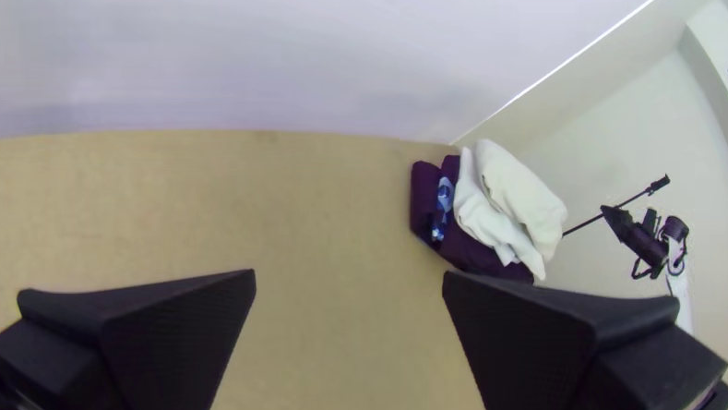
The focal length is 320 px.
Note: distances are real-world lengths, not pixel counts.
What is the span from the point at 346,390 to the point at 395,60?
619 mm

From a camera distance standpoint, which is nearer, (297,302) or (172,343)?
(172,343)

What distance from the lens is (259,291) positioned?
37.4cm

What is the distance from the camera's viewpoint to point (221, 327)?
7.9 cm

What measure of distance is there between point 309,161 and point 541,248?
52.8 cm

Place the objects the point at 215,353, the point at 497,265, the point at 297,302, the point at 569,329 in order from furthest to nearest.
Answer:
the point at 497,265 > the point at 297,302 > the point at 215,353 > the point at 569,329

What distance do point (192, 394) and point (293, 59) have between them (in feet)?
1.838

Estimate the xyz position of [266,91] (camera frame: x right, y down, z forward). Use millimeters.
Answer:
(-189, -220, 572)

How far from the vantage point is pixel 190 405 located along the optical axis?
0.195ft

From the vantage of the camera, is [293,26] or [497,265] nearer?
[293,26]

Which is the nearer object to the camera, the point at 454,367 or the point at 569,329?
the point at 569,329

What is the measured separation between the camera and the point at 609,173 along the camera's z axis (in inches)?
58.85

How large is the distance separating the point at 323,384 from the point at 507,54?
0.868 meters

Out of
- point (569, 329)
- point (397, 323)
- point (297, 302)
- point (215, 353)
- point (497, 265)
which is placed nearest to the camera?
point (569, 329)

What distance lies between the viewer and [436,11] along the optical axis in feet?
1.707

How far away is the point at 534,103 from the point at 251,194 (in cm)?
120.9

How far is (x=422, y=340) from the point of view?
0.506m

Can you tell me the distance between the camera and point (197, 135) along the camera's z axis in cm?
40.5

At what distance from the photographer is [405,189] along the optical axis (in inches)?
25.81

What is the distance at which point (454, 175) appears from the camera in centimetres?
62.9

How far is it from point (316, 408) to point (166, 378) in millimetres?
366

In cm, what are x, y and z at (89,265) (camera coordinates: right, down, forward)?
(-29.7, 6.9, 24.5)

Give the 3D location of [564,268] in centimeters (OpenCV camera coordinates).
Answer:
(127.2, 40.4, 170.4)
